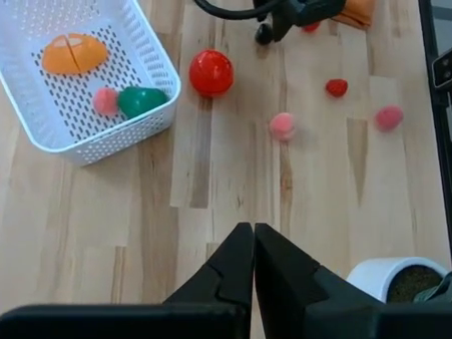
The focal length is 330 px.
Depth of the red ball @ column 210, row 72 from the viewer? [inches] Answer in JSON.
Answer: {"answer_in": 15.1}
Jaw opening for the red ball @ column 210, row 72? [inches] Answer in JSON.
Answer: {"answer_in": 2.1}
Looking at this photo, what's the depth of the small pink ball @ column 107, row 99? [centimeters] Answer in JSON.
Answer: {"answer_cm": 36.8}
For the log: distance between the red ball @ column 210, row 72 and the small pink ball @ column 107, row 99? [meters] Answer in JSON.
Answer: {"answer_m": 0.123}
